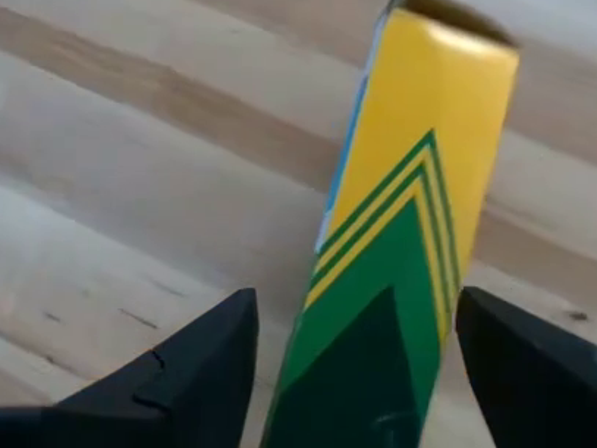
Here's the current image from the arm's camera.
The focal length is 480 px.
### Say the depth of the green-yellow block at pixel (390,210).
Approx. 8.8 centimeters

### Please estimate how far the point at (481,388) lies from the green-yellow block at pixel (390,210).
Approx. 4.0 centimeters

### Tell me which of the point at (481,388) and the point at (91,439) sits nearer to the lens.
The point at (91,439)

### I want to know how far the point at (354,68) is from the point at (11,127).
Approx. 12.6 centimeters

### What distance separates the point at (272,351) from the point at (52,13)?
Approx. 14.7 centimeters

